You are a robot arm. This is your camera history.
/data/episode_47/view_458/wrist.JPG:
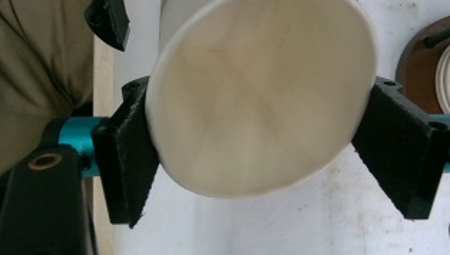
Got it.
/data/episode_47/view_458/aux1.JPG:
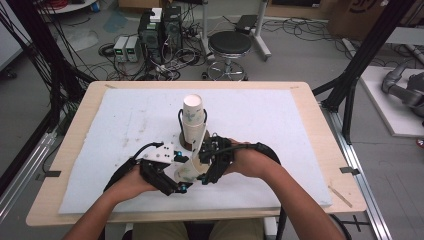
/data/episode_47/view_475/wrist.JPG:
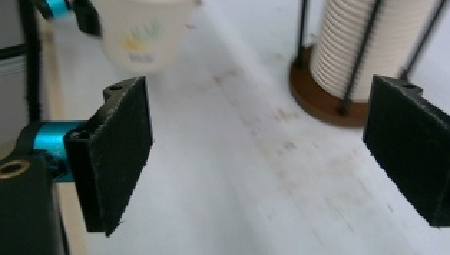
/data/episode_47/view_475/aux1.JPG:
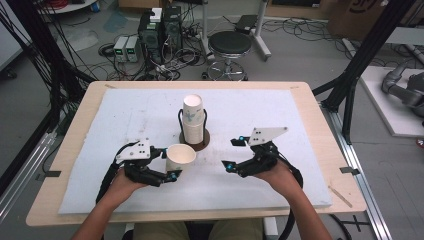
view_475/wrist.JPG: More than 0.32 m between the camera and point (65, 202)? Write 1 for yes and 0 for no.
0
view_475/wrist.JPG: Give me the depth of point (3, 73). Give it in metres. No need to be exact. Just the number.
1.27
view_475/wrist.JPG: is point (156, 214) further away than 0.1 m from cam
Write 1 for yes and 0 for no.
1
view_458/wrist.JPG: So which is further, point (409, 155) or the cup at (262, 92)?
cup at (262, 92)
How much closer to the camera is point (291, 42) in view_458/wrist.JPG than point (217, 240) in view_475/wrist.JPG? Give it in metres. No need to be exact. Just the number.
0.10
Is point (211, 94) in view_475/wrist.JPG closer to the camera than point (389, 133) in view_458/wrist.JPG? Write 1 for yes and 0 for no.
0
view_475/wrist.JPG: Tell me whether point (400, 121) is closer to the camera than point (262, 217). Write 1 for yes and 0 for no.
1
